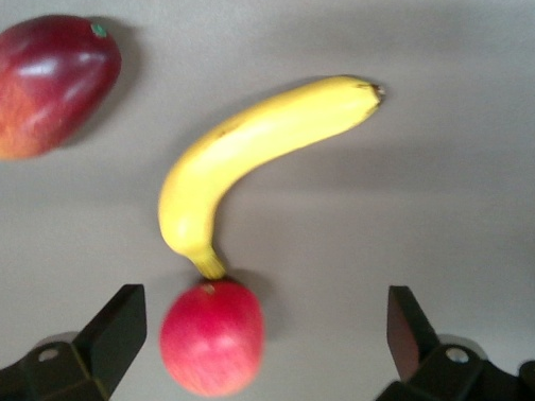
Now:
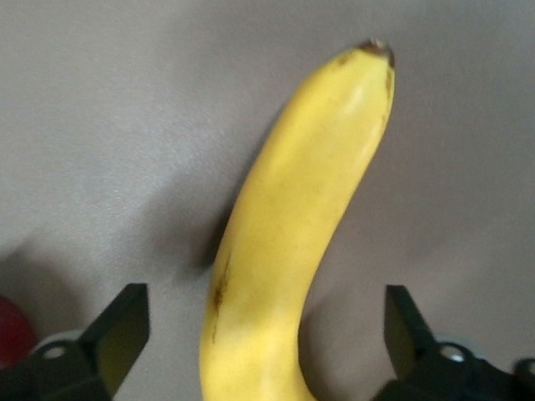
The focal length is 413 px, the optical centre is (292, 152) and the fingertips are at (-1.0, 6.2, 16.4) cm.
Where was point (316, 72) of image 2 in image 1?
[343, 79]
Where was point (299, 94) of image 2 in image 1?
[328, 82]
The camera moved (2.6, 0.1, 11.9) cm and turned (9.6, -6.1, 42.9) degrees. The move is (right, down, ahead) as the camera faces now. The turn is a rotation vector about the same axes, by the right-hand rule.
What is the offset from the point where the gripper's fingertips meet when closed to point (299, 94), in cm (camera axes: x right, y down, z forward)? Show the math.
In image 1: (328, 82)
Lens distortion: small
Without the rotation = (328, 82) rotated by (-9.6, 6.1, -42.9) degrees = (335, 124)
Shift in x = 335 - 299 = 36 px
Pixels from centre = 335 - 292 = 43 px
Depth = (focal length * move right - pixels from centre * move ahead) / shift = (413 * 2.6 - 43 * 11.9) / 36 = (1073.8 - 511.7) / 36 = 562.1 / 36 = 15.6 cm
Right of the camera = (x - centre x) * depth / focal length = (299 - 292) * 15.6 / 413 = 0.3 cm
Down from the camera = (y - centre y) * depth / focal length = (94 - 152) * 15.6 / 413 = -2.2 cm
From the fingertips = (right, down, depth) - fingertips = (0.3, -2.2, 15.6) - (-1.0, 6.2, 16.4) = (1.3, -8.4, -0.8) cm
Between the fingers? no
